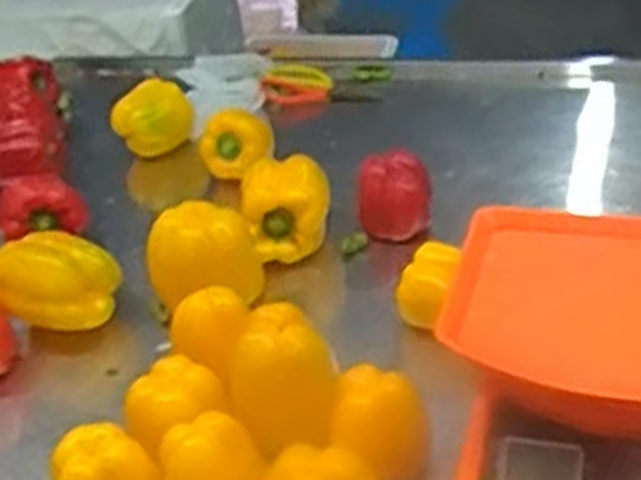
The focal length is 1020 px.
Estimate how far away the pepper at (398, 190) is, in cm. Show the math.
Opposite edges: (393, 149), (393, 243)
Physical size ~ 10.2 cm
Apparent size = 243 - 149 = 94 px
Depth = focal length * physical size / apparent size = 1020 * 10.2 / 94 = 110.7 cm
